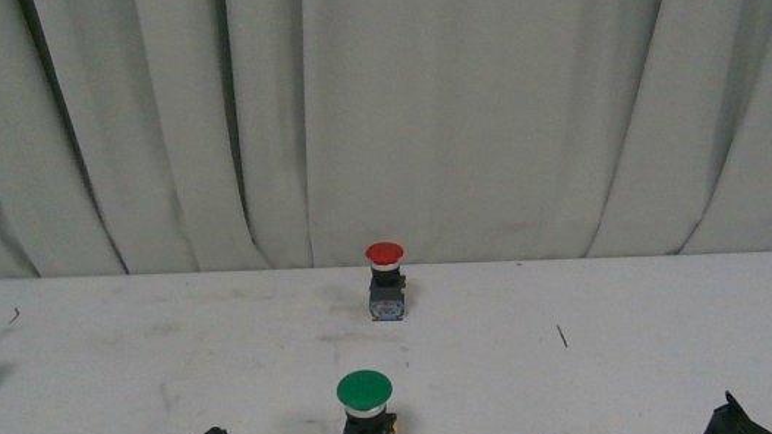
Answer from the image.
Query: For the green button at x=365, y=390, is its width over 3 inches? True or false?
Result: false
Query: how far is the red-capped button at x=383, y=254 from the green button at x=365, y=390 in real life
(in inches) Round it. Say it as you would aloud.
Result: eight inches
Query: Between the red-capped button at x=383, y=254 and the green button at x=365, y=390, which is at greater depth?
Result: the red-capped button
